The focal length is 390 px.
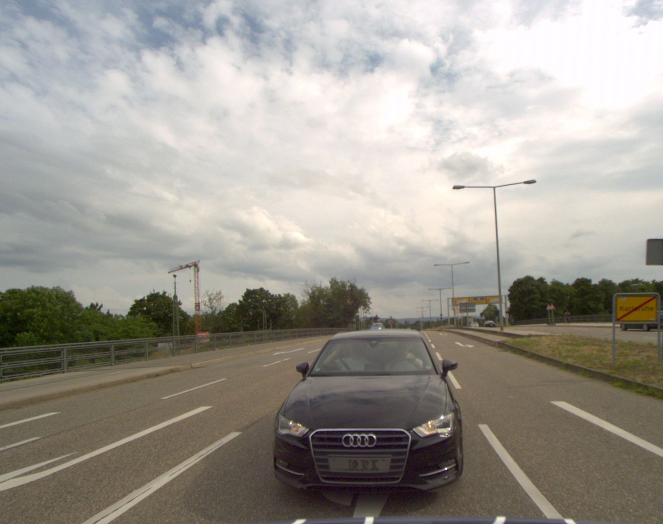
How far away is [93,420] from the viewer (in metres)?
7.69

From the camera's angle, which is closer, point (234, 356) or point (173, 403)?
point (173, 403)

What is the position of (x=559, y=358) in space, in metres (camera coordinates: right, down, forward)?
(7.12, 2.94, 11.03)

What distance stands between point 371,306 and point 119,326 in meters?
47.9

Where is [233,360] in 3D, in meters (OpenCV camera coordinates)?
(-4.67, 4.86, 19.09)

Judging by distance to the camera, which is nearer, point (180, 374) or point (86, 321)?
point (180, 374)

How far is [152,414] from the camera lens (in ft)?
25.9

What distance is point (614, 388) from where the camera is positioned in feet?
24.4

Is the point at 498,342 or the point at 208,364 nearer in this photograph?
the point at 208,364

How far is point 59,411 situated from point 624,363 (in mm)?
13622

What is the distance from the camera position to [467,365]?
12.4 meters

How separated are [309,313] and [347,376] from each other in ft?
221

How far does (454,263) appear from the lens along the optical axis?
6082 centimetres

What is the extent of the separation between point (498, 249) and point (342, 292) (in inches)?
1795

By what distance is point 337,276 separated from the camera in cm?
7234

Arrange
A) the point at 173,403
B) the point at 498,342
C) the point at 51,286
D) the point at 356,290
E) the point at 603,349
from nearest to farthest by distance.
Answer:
the point at 173,403
the point at 603,349
the point at 498,342
the point at 356,290
the point at 51,286

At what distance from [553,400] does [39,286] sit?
280 feet

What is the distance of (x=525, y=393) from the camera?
24.5 ft

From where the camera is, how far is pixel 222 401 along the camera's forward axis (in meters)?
8.72

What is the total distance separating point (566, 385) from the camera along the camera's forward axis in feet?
26.6

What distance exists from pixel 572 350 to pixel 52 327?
7972 centimetres

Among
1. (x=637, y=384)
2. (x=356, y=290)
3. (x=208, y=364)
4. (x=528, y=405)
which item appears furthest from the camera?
(x=356, y=290)

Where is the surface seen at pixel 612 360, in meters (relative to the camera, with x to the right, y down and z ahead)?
(7.81, 2.67, 9.71)
